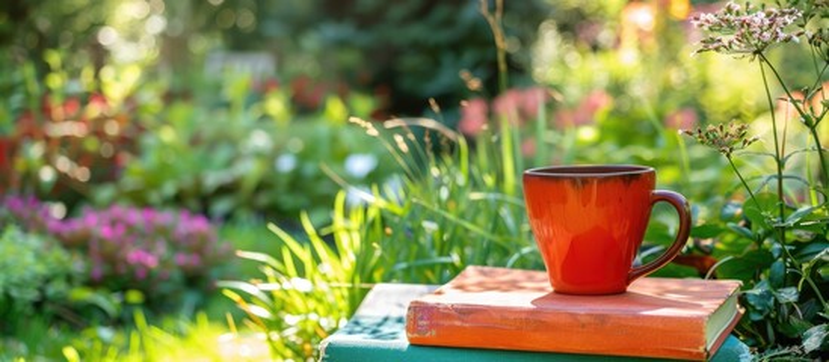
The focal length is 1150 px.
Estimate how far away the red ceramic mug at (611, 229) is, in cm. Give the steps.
Edge pixels: (528, 219), (691, 219)
Real span ≈ 23.6 cm
Apparent span = 691 − 528 = 163 px
Depth = focal length × real span / apparent span = 1150 × 23.6 / 163 = 166.5 cm
